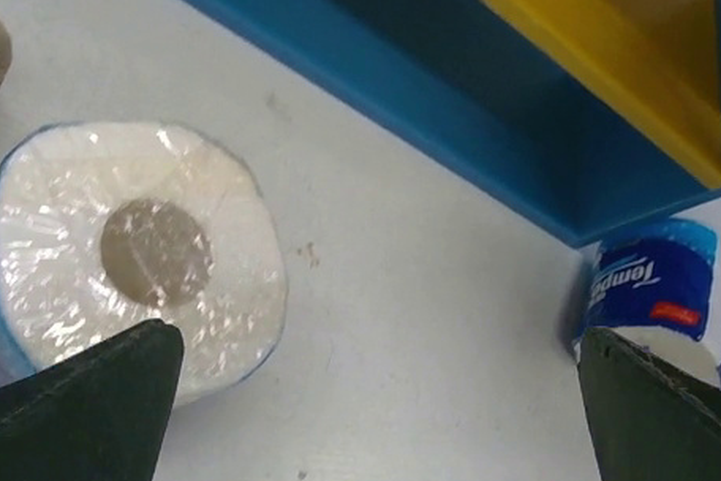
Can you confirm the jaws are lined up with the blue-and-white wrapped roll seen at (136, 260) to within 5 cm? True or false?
False.
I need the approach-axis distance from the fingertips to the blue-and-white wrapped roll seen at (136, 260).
Looking down the gripper's axis, the fingertips are behind the blue-and-white wrapped roll seen at (136, 260) by 2.5 in.
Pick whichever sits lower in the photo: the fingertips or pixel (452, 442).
In the photo, pixel (452, 442) appears lower than the fingertips.
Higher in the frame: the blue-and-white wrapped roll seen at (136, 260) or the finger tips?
The blue-and-white wrapped roll seen at (136, 260) is higher in the frame.
